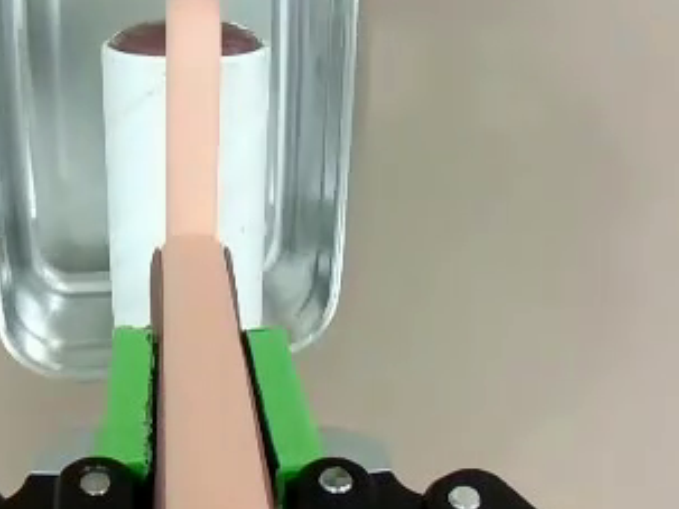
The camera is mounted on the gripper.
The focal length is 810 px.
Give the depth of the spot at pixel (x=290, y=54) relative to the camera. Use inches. 11.8 in.
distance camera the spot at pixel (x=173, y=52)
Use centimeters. 16.6 cm.
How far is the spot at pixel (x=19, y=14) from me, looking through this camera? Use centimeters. 27.7 cm.
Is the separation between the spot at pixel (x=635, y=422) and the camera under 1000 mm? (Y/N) Y.
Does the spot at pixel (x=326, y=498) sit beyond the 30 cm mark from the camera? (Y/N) N.
